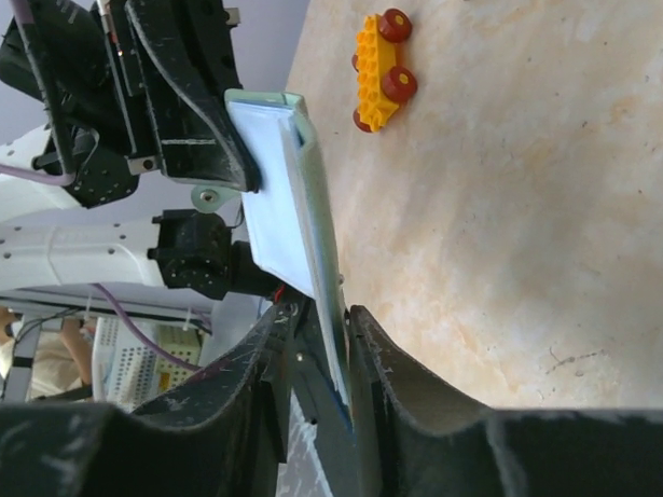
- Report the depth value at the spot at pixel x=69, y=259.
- 18.6 inches
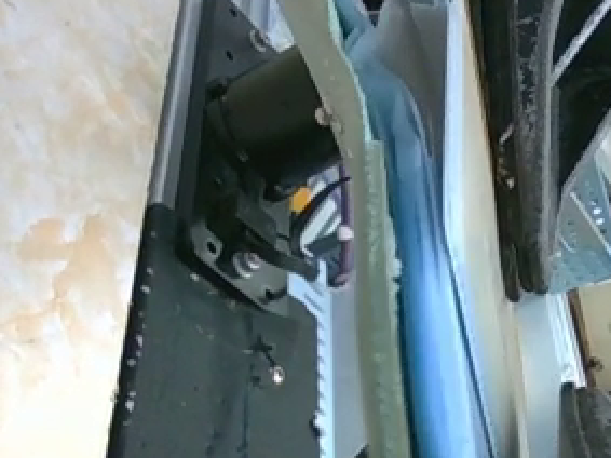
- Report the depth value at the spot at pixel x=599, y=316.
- 122.8 inches
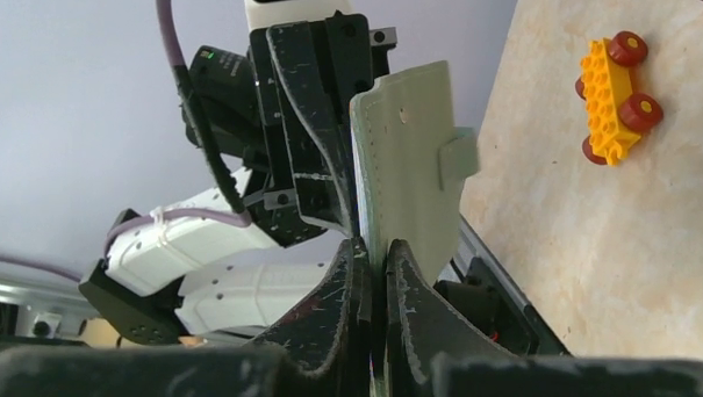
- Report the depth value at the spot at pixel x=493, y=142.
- 26.3 inches
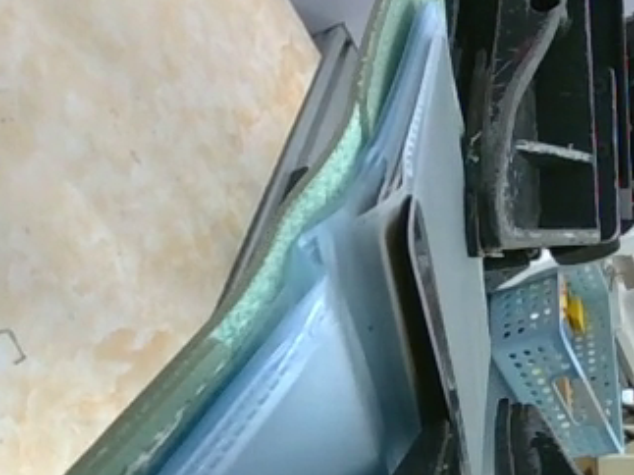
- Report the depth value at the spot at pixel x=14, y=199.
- 15.1 inches
